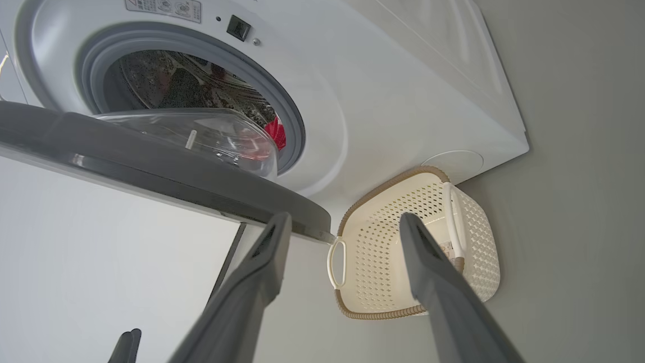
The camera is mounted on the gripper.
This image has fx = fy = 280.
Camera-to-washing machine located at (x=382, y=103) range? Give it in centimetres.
37.3
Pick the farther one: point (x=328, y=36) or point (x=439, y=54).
point (x=439, y=54)
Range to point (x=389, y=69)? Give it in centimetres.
33.0
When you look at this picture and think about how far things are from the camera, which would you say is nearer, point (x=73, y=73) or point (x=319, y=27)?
point (x=319, y=27)
